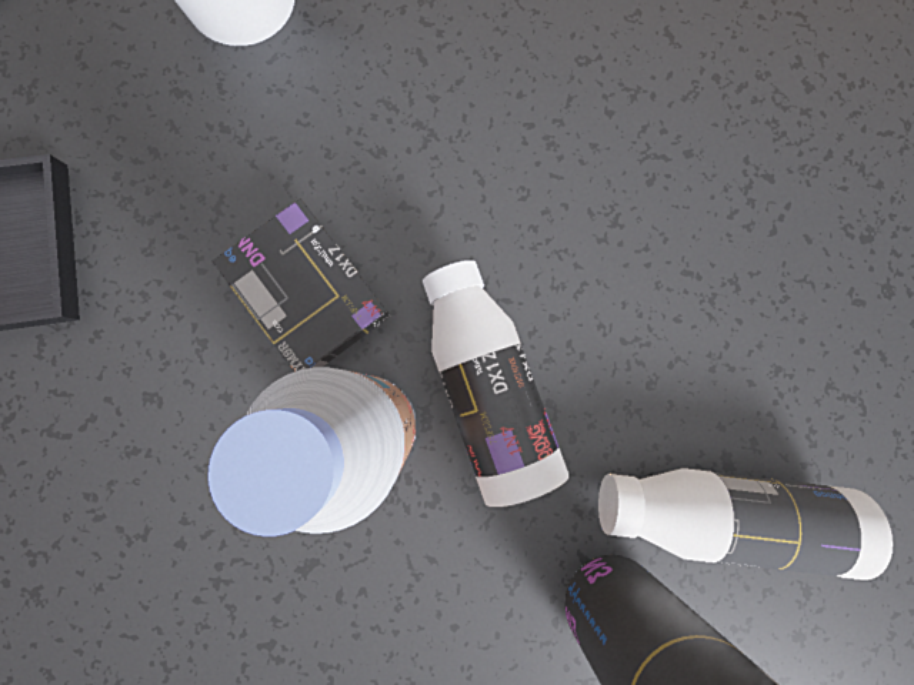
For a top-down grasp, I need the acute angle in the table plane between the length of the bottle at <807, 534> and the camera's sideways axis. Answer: 7 deg
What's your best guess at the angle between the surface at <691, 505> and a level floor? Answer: 28 deg
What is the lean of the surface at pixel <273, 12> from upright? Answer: 4 deg
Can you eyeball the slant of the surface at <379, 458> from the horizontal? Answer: 65 deg
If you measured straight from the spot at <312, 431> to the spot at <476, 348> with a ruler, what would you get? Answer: 12.7 cm
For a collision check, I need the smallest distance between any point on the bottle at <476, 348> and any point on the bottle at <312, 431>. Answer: 2.0 cm
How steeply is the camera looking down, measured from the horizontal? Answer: 84 deg
